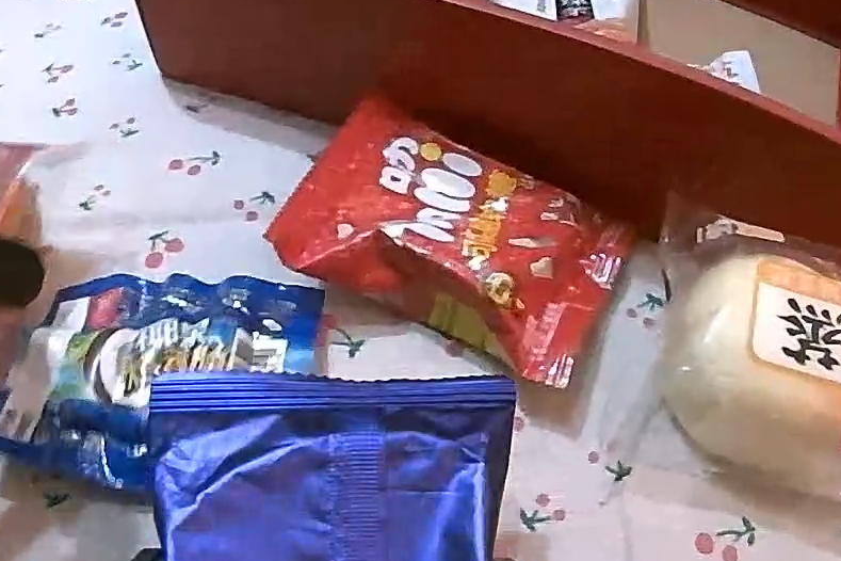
### Going straight to the blue-white packet at pixel x=69, y=409 from the red candy packet at pixel x=401, y=215, does the wrist move toward the image's left or right side?
left

### Seen through the back of a slide of this image, which side holds the blue-white packet at pixel x=69, y=409, right or left?
right

### Want the red box at pixel x=620, y=125 closer to the image centre? Push it from which side, left or right?
right

